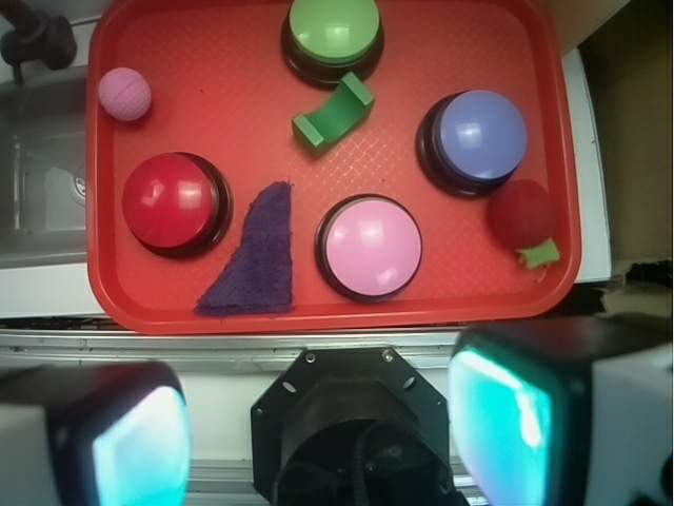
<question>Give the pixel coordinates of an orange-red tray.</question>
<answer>(x=212, y=63)</answer>
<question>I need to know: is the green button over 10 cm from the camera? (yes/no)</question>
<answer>yes</answer>
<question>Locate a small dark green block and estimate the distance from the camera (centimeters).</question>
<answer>(x=334, y=115), 27.9 cm</answer>
